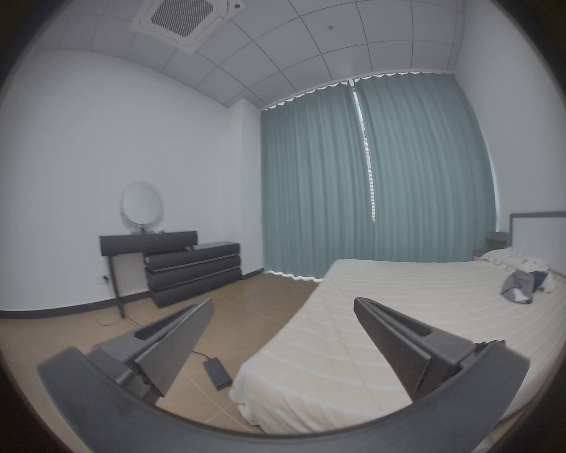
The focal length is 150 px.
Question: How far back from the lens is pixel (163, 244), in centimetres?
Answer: I'd estimate 129.7 centimetres.

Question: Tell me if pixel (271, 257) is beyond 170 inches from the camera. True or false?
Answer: False.

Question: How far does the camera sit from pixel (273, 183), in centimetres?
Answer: Somewhere near 236.2 centimetres.

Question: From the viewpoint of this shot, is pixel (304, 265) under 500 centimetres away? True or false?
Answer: True.

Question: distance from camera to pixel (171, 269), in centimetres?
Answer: Pixel (171, 269) sits about 132.5 centimetres away.

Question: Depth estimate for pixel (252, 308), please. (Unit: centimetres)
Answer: About 133.4 centimetres.

